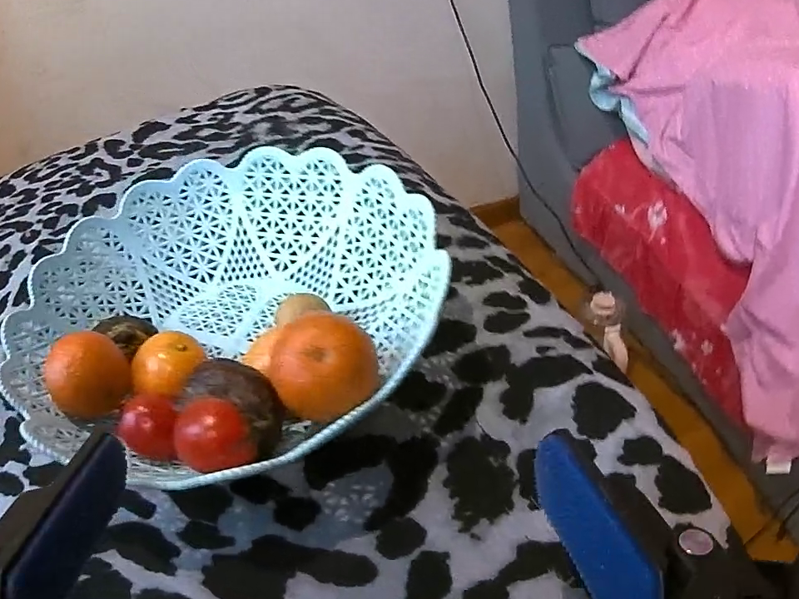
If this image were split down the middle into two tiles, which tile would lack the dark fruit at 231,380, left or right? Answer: right
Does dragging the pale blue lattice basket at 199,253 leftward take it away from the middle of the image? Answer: yes
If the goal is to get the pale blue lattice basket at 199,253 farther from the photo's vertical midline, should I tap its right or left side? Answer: right
